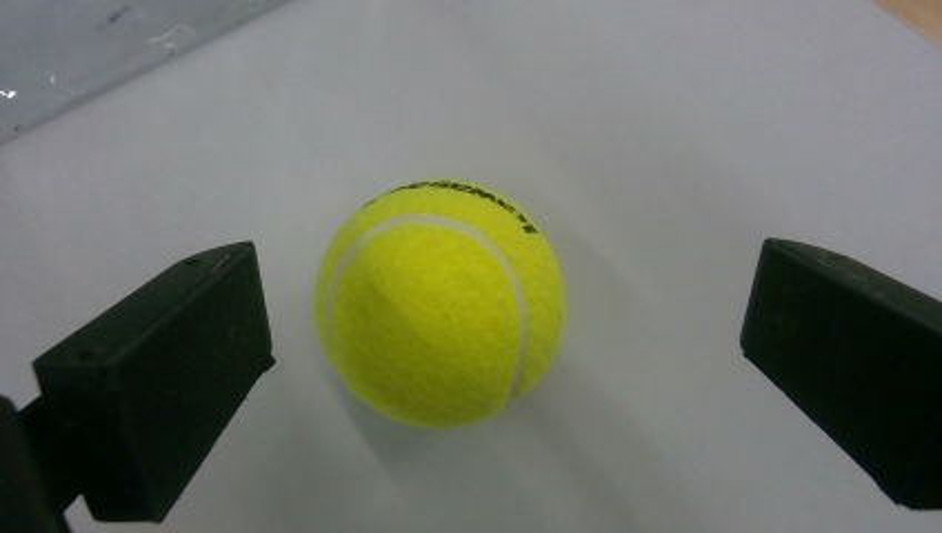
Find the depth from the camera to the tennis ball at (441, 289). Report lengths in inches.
4.1 in.
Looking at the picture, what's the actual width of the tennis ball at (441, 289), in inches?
About 2.3 in, judging by the image.
